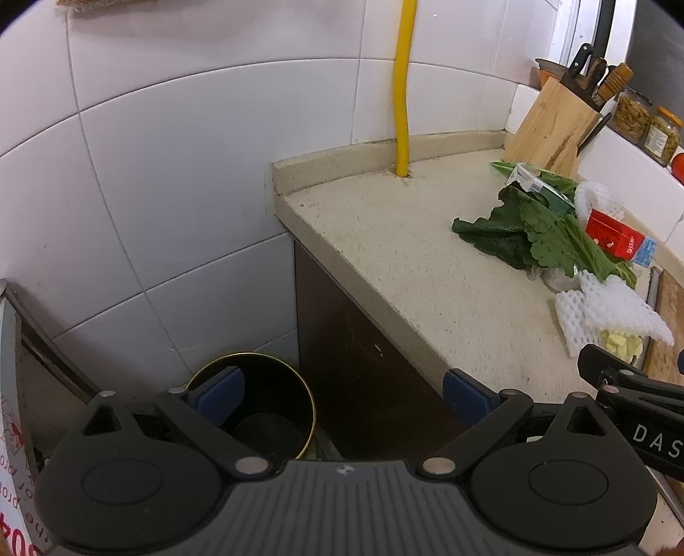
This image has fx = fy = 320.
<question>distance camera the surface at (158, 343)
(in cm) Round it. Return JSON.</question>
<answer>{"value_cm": 42}</answer>
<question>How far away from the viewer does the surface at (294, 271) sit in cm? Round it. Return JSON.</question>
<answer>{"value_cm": 51}</answer>
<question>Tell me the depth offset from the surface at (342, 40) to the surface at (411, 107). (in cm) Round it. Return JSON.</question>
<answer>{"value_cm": 13}</answer>
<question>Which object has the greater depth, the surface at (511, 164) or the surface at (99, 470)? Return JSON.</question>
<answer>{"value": "surface at (511, 164)"}</answer>
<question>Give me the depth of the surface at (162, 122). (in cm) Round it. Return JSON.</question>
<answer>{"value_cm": 24}</answer>
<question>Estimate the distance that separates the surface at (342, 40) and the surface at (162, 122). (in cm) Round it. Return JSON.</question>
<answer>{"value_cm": 22}</answer>
